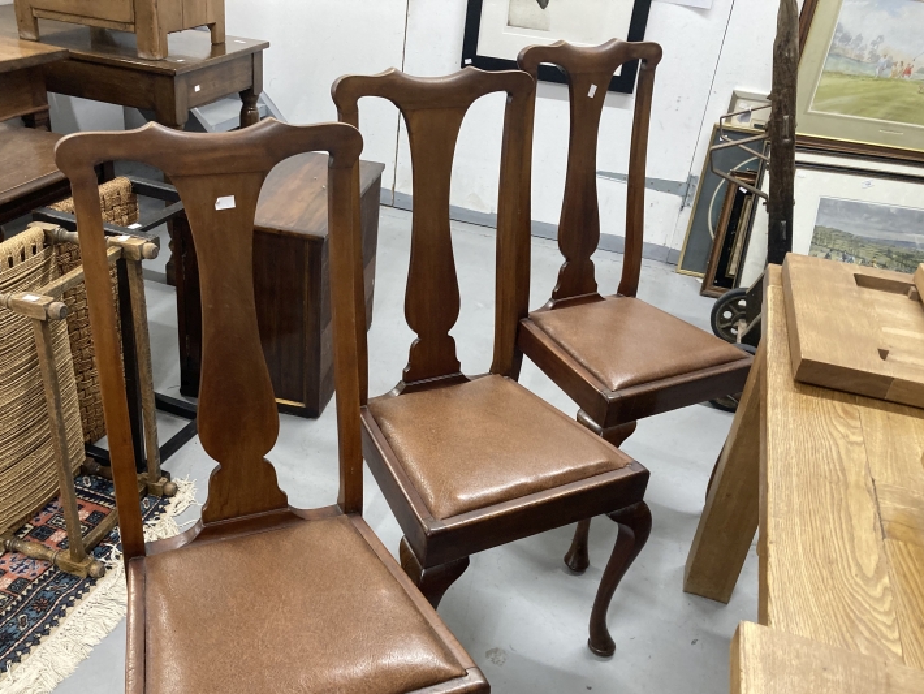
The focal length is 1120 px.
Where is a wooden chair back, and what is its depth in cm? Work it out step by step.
Position in the image: (225, 304)
Endpoints: (217, 136), (241, 514)
Size in pixels = √((241 − 217)² + (514 − 136)²) = 379 px
Actual size ≈ 53.0 cm
Depth = focal length × actual size ÷ size in pixels = 1120 × 53.0 ÷ 379 = 156.6 cm
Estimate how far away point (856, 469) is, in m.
1.471
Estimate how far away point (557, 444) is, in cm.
189.3
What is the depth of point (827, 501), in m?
1.415
